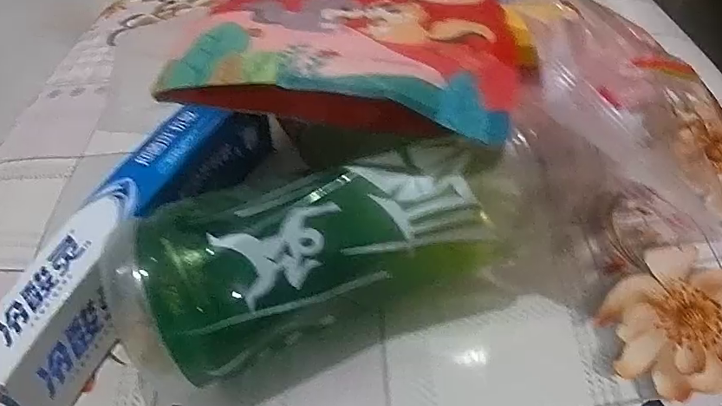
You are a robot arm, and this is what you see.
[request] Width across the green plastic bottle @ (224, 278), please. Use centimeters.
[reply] Probably around 5.2 centimeters.
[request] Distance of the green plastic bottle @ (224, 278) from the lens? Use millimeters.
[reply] 165 millimeters from the camera.
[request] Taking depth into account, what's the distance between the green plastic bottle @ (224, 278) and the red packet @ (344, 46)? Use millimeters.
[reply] Looks like 92 millimeters.
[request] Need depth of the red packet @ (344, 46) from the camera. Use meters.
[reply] 0.180 meters, roughly.
